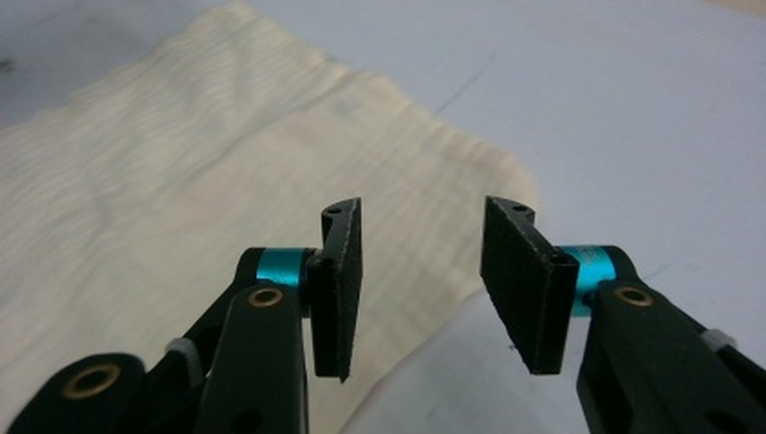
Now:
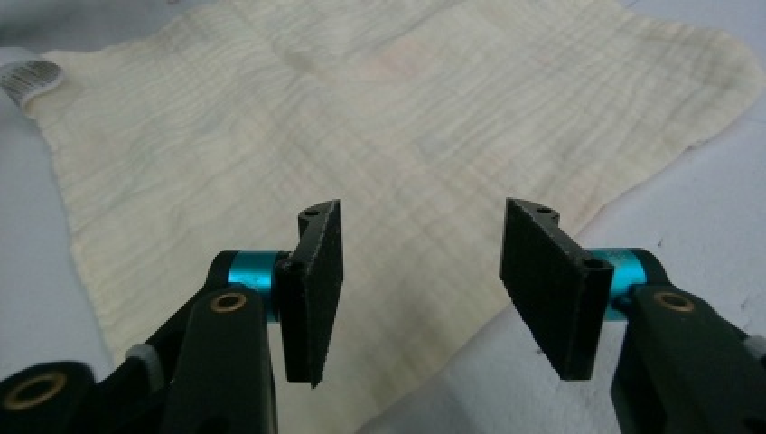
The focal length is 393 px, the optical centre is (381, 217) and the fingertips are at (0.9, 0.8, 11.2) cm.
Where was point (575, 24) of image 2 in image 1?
[384, 138]
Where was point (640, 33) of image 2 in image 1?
[442, 150]
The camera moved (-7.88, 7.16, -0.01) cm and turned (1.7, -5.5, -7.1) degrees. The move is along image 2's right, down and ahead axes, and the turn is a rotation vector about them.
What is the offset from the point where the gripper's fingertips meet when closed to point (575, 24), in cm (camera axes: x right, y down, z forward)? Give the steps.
In image 1: (384, 138)
Lens distortion: small
Without the rotation = (384, 138) rotated by (-1.7, 5.5, 7.1) degrees = (431, 153)
Parallax in x = 431 - 575 = -144 px
Pixels from centre = 431 - 381 = 50 px
Depth = (focal length · move right - pixels from centre · move ahead) / parallax = (393 · (-7.88) - 50 · (-0.01)) / (-144) = (-3096.84 - (-0.5)) / (-144) = -3096.34 / (-144) = 21.5 cm
Right of the camera ≈ 10.7 cm
Down from the camera ≈ -10.7 cm
Offset = (right, down, depth) - fingertips = (10.7, -10.7, 21.5) - (0.9, 0.8, 11.2) = (9.8, -11.5, 10.3) cm
Is that point where the fingertips would close? no
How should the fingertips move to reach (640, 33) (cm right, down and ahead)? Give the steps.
In image 1: (442, 150)
Lens distortion: small
Without the rotation = (442, 150) rotated by (-1.7, 5.5, 7.1) degrees = (488, 171)
Parallax in x = 488 - 640 = -152 px
Pixels from centre = 488 - 381 = 107 px
Depth = (focal length · move right - pixels from centre · move ahead) / parallax = (393 · (-7.88) - 107 · (-0.01)) / (-152) = (-3096.84 - (-1.07)) / (-152) = -3095.77 / (-152) = 20.4 cm
Right of the camera ≈ 13.6 cm
Down from the camera ≈ -9.7 cm
Offset = (right, down, depth) - fingertips = (13.6, -9.7, 20.4) - (0.9, 0.8, 11.2) = (12.7, -10.5, 9.2) cm
Is that point where the fingertips would close? no
